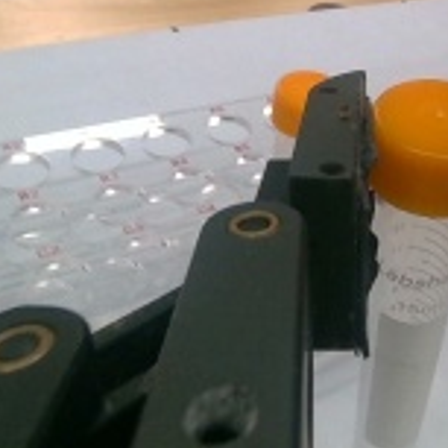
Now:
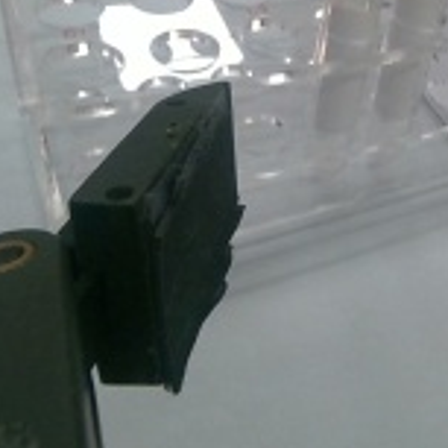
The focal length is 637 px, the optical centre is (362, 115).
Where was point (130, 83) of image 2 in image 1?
hidden
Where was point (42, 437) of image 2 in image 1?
on the gripper
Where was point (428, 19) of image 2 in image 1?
hidden
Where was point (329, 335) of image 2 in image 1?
out of view
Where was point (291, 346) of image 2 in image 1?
out of view
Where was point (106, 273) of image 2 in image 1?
on the gripper
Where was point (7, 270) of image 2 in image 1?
on the gripper
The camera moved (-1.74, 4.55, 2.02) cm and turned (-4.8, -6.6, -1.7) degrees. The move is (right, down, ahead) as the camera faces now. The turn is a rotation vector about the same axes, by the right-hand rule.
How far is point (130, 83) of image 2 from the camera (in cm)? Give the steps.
In image 1: hidden, so can't triangulate
Depth ≈ 15.1 cm
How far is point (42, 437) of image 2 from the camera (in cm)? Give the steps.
In image 1: it moves with the camera, so can't triangulate
Depth ≈ 4.5 cm
